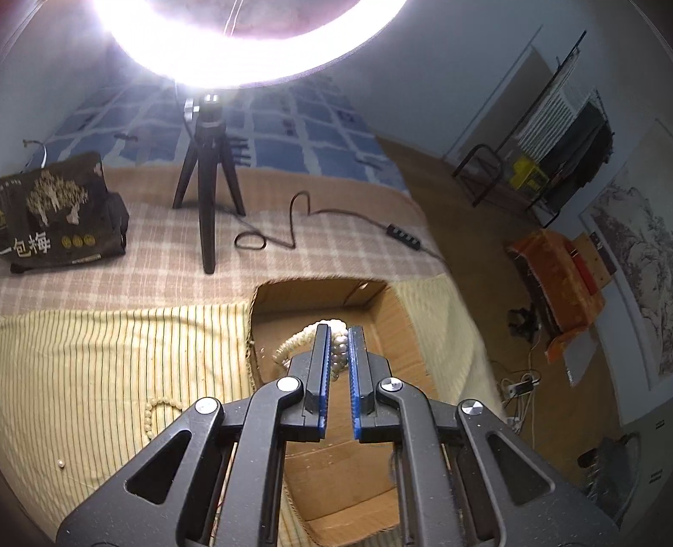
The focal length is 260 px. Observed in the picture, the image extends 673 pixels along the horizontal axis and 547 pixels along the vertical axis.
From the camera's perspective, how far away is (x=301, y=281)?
269 millimetres

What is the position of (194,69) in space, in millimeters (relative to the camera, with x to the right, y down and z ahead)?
(-116, -164, 141)

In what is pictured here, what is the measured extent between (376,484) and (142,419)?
0.254 m

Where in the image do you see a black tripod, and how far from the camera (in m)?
(208,185), 0.244 m

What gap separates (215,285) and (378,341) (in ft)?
0.704

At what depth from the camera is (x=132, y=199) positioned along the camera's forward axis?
299 mm

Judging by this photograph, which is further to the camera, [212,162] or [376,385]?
[212,162]

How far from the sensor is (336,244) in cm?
40.7

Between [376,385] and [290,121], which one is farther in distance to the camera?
[290,121]

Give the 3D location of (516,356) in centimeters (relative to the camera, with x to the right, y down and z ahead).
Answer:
(81.1, 38.1, 94.7)

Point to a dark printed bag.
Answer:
[55, 214]

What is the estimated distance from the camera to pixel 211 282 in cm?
29.6

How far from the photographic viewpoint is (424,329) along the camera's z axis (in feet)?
1.219

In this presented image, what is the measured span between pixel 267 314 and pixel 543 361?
4.751 feet

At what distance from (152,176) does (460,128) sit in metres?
2.079

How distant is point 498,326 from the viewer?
1.013 m

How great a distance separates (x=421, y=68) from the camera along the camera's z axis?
3.977 feet

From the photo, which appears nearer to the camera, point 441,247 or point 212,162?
point 212,162

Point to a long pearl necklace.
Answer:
(294, 345)

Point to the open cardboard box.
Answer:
[405, 326]

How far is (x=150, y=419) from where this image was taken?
0.593ft
